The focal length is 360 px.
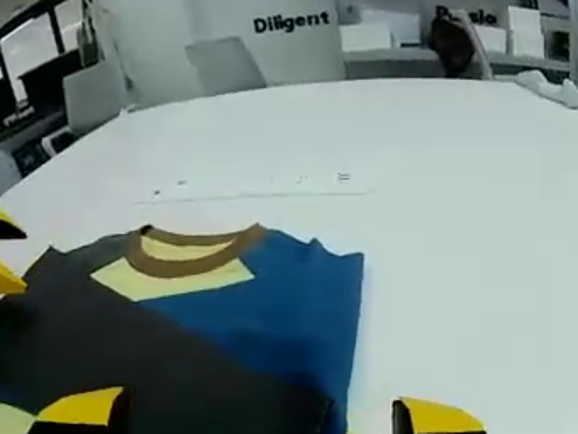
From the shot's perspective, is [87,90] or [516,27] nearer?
[516,27]

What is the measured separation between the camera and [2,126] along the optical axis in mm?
2091

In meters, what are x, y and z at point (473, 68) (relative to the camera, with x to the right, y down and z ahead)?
(0.986, -0.784, 1.594)

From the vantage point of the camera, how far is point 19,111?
247.8 cm

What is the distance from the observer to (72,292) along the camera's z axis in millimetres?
271

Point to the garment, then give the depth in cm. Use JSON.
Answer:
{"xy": [197, 355], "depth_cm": 20.2}

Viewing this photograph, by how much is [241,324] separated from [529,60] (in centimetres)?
225.4

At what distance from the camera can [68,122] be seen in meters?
1.929

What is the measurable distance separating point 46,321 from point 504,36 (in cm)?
236.0

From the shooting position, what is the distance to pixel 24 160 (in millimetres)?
1679

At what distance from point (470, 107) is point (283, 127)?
35.4 centimetres

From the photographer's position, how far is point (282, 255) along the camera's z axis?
28.2 centimetres

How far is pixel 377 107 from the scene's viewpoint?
63.0 cm

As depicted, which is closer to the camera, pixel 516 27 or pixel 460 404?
pixel 460 404

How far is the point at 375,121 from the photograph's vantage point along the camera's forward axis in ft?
1.835

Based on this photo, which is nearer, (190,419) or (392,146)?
(190,419)

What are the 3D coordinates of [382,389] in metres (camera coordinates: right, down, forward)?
(0.053, 0.092, 0.174)

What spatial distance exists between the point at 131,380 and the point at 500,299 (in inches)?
9.78
